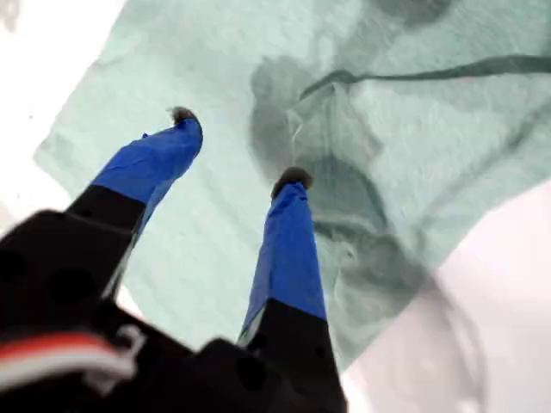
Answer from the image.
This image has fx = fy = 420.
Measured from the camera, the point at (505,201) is 20.6 centimetres away.
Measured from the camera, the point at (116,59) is 28.4 centimetres away.
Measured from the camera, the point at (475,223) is 21.5 centimetres away.
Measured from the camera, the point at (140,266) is 33.5 centimetres away.
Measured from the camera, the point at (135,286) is 34.6 centimetres away.
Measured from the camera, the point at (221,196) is 27.7 centimetres away.
